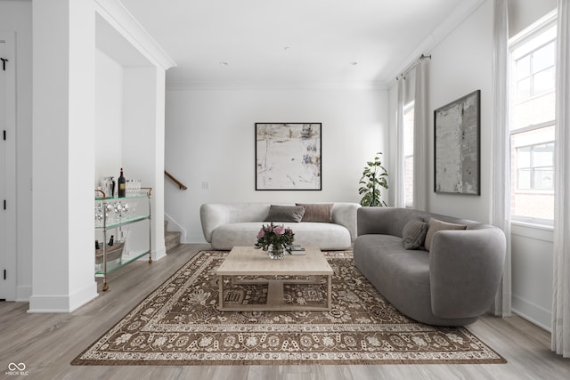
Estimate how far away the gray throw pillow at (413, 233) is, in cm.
330.6
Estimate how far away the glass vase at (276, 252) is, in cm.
304.7
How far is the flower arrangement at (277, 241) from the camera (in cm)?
307.4
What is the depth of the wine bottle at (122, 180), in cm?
396.3
